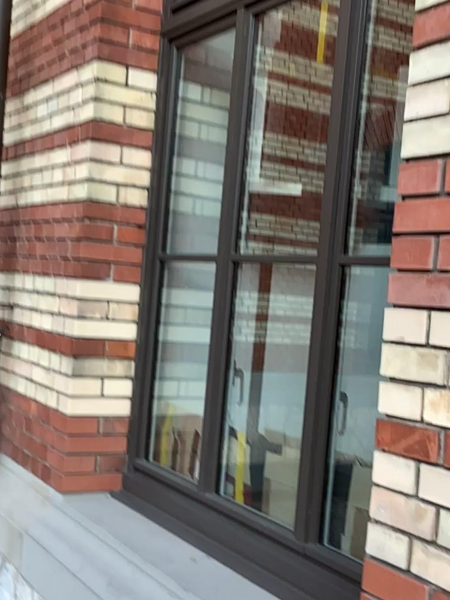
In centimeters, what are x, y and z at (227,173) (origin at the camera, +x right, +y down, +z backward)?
(1, -40, -283)

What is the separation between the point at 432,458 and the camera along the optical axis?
1.58 metres

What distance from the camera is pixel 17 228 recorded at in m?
3.67

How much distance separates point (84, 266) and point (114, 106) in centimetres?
59

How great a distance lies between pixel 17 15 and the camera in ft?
12.4

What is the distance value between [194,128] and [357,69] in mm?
1159

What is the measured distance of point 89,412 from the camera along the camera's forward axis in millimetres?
3296

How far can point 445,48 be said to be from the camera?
1.63 m

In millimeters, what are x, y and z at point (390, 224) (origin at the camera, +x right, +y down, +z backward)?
(325, -149, -1733)

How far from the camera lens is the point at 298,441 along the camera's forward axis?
99.0 inches

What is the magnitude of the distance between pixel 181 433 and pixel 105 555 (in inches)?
26.6

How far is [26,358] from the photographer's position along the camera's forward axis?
3.55 meters

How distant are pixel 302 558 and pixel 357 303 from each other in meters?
0.71

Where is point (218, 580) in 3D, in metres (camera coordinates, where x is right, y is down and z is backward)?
(-0.02, 0.78, -2.46)

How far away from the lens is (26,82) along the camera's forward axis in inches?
148

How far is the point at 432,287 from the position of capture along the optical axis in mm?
1624

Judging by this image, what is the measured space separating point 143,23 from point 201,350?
1.22m
